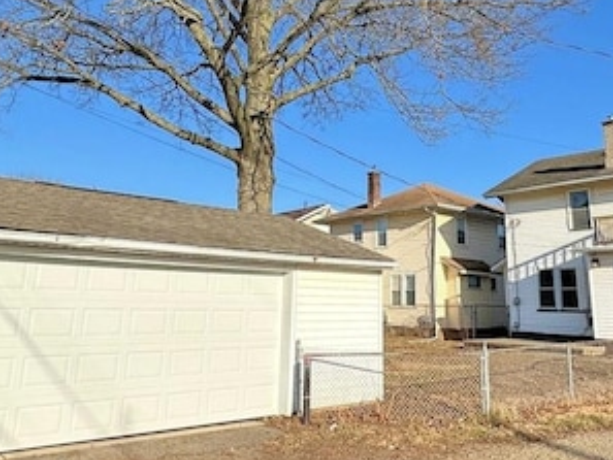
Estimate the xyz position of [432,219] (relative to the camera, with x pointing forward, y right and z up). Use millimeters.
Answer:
(26268, 5662, 474)

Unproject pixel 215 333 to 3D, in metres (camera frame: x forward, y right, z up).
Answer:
(7.78, -1.24, -1.39)

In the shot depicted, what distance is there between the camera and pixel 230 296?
7976 mm

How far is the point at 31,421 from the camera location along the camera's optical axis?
6258 mm

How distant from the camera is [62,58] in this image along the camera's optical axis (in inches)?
489

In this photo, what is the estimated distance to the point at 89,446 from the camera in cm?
646

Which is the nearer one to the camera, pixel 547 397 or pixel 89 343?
pixel 89 343

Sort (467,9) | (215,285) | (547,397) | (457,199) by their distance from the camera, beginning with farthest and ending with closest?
(457,199) > (467,9) > (547,397) > (215,285)

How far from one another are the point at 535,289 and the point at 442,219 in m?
5.62

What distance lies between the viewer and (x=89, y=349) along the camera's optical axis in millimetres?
6660

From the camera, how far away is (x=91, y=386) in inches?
262

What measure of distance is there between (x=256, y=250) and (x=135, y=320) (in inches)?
74.9

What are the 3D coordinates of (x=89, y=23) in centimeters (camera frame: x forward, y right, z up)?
(1237, -476, 452)

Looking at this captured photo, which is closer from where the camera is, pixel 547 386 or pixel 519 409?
pixel 519 409

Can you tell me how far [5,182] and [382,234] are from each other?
22170 millimetres

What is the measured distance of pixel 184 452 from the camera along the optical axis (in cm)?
642

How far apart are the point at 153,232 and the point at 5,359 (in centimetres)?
226

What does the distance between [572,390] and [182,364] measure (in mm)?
6414

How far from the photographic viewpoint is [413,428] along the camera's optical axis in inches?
297

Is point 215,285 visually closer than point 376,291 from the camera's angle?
Yes

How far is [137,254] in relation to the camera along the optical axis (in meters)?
7.04

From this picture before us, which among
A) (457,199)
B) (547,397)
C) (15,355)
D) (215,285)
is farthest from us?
(457,199)

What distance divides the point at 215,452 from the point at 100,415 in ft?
4.80
